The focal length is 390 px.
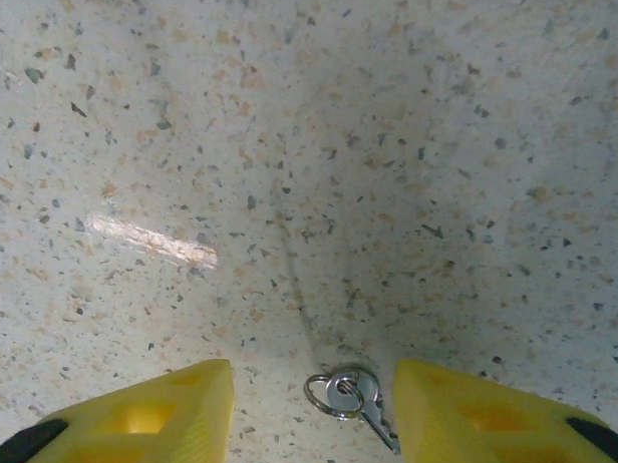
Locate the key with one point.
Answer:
[370, 414]

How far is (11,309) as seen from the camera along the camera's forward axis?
0.364 ft

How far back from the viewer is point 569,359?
0.094m

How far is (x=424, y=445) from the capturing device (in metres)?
0.070

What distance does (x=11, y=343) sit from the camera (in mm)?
115

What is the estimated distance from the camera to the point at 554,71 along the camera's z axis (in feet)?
0.247

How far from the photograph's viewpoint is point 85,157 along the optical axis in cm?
9.3

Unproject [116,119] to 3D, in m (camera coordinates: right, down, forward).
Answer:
(-0.044, -0.026, 0.089)

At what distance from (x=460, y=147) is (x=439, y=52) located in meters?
0.019

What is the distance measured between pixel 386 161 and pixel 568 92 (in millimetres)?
37

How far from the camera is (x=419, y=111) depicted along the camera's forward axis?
3.17 inches

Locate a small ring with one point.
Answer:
[313,398]

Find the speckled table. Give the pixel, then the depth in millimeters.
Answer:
(285, 138), 86 millimeters

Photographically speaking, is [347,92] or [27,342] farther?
[27,342]

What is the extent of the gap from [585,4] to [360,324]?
79mm

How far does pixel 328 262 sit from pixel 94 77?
2.65 inches

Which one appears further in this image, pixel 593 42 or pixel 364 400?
pixel 364 400

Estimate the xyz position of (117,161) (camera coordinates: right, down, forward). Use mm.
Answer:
(-45, -17, 92)

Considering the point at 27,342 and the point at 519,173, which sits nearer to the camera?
the point at 519,173

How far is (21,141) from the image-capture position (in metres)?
0.094
